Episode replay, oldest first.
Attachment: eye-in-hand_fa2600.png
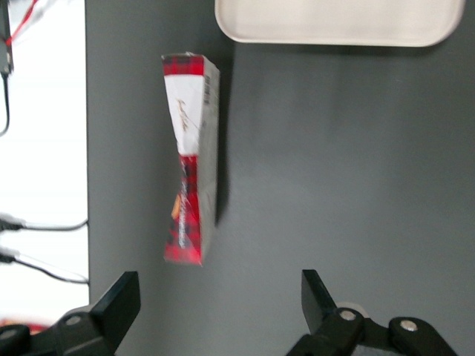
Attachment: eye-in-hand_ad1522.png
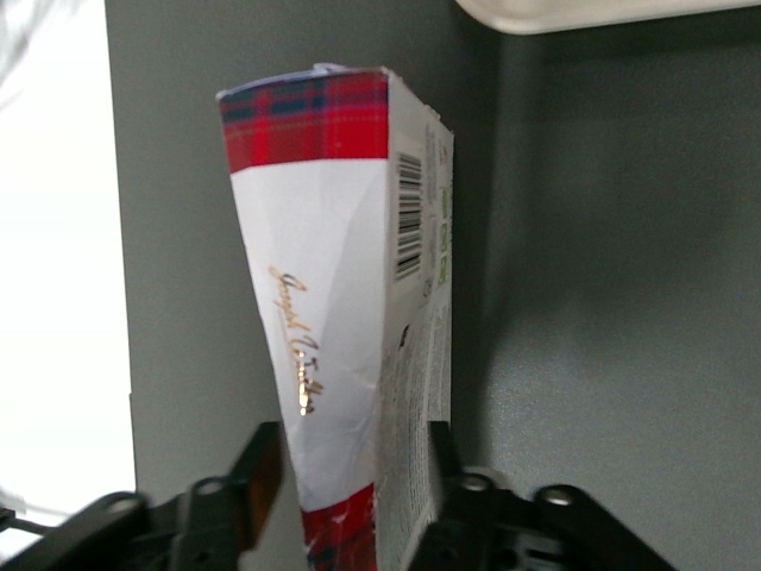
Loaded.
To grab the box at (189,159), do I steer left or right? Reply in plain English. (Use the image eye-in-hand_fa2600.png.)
Going by the photo, left.

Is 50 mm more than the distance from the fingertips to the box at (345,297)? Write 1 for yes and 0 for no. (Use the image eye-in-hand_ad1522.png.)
0

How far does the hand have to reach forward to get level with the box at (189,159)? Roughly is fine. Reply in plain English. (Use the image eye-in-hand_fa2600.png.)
About 121 mm, forward only.

